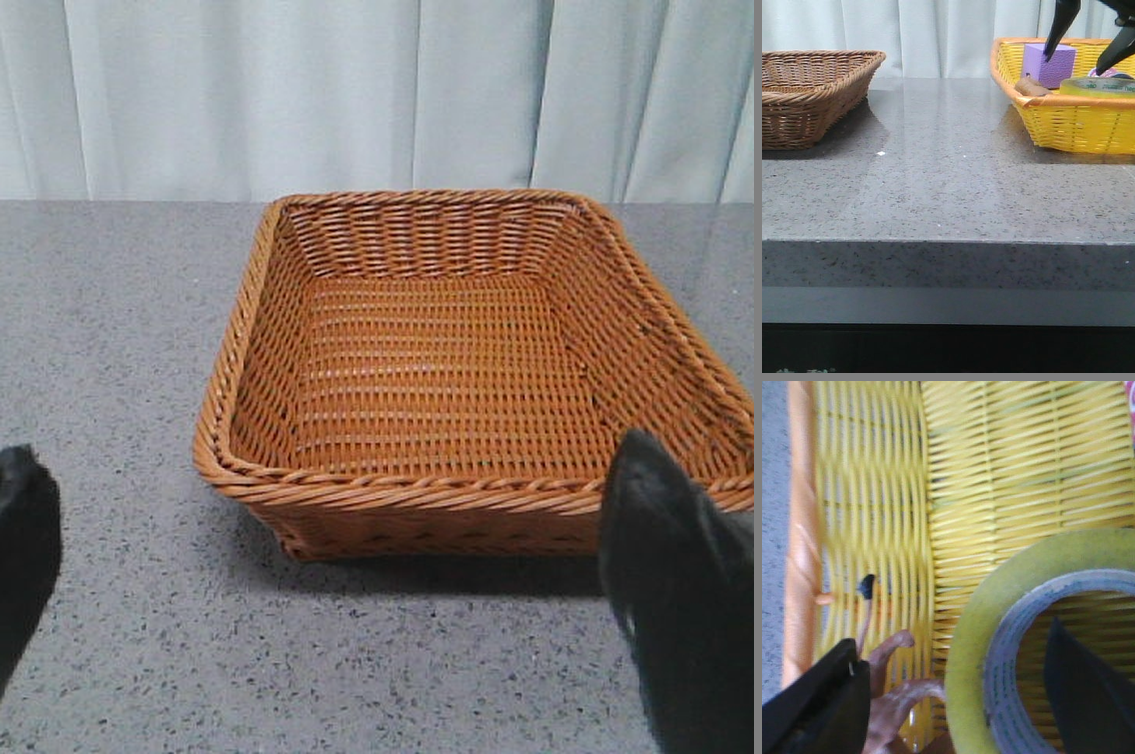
> Assess if the empty brown wicker basket at (476, 487) is at a larger distance from the camera than pixel (663, 184).
no
> Quick one: pixel (605, 192) or pixel (94, 373), which is farther out from the camera? Tell me briefly.
Of pixel (94, 373) and pixel (605, 192), the more distant from the viewpoint is pixel (605, 192).
> How far are pixel (483, 388) and the empty brown wicker basket at (476, 487) from each other? Tell me briefly.
As the crow flies, pixel (483, 388) to the empty brown wicker basket at (476, 487) is 6.3 in.
